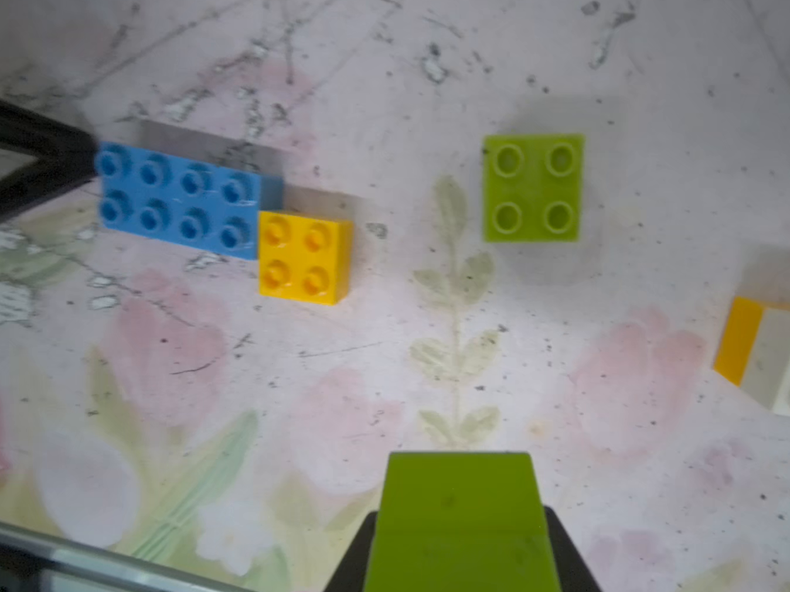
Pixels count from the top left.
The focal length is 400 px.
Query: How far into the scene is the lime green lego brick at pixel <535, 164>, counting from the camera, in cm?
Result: Around 12.2 cm.
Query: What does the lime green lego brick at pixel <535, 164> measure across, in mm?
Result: Around 30 mm.
